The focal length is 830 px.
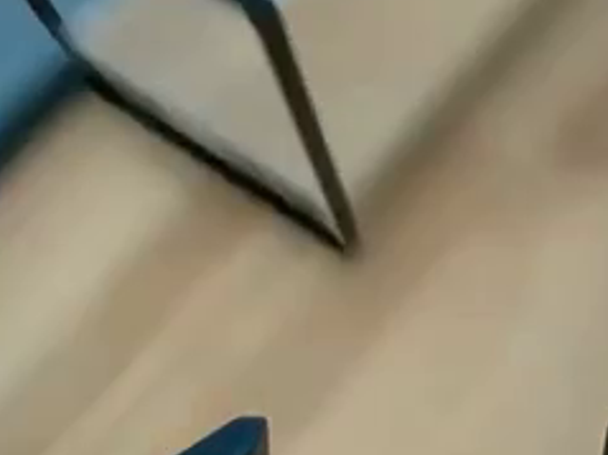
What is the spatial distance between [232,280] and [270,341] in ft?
0.137

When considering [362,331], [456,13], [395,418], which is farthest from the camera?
[456,13]

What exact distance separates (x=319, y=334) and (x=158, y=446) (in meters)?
0.095

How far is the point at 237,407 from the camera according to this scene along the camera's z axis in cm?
39.7

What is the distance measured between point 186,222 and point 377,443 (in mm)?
163

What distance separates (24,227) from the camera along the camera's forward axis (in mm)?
475

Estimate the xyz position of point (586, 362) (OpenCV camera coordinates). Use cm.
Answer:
(13.2, 6.3, 37.2)

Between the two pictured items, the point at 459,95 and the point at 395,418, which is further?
the point at 459,95

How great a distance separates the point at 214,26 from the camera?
0.457 meters

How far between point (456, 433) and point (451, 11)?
0.214 meters

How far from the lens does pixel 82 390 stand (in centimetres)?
41.9

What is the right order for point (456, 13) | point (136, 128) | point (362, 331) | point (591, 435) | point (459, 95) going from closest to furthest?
point (591, 435) < point (362, 331) < point (456, 13) < point (459, 95) < point (136, 128)

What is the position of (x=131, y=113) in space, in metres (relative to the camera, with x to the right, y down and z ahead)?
(-0.100, -0.065, 0.499)

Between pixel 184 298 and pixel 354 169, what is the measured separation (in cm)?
11.4

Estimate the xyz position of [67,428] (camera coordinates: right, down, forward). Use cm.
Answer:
(-11.8, 10.1, 41.0)

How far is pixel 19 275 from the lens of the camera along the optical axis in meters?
0.460

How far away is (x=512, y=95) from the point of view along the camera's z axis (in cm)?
45.3

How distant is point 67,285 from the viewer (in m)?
0.451

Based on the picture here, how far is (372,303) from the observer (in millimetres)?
409

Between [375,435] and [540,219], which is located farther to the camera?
[540,219]

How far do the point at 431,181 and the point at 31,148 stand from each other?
23.5cm

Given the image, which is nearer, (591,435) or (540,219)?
(591,435)

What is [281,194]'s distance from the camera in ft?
1.386
